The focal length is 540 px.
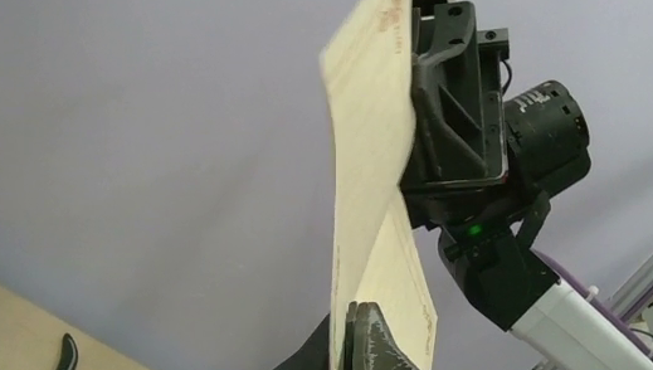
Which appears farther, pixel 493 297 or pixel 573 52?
pixel 573 52

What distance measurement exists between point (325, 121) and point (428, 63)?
0.446 meters

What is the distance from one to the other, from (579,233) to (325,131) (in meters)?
0.379

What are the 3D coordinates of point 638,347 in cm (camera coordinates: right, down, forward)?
(28.3, 14.7, 45.3)

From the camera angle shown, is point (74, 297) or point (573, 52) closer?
point (573, 52)

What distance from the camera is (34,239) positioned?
69.0 centimetres

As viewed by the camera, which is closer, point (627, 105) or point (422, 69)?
point (422, 69)

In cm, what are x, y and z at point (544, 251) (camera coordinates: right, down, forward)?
(30.4, 9.2, 72.2)

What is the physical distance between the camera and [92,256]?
69.8 cm

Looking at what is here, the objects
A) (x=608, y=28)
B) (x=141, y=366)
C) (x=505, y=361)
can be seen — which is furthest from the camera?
(x=505, y=361)

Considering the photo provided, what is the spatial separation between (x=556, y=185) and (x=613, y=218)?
427mm

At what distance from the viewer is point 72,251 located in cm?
69.5

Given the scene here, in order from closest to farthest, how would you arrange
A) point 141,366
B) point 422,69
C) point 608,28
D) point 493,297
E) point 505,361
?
point 422,69 → point 493,297 → point 608,28 → point 141,366 → point 505,361

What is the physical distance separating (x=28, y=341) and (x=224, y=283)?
0.223 m

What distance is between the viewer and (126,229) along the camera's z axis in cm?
69.1

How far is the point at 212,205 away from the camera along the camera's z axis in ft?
2.256

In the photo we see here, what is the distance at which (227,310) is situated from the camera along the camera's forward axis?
0.725 metres

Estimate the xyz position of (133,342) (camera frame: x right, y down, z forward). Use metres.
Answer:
(-0.252, 0.209, 0.728)

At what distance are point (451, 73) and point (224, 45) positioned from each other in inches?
16.78

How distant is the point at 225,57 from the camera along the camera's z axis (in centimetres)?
64.4

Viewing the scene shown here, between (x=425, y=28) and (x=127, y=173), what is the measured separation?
1.602 feet

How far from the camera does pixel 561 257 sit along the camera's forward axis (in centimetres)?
72.7

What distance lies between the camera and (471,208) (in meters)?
0.365
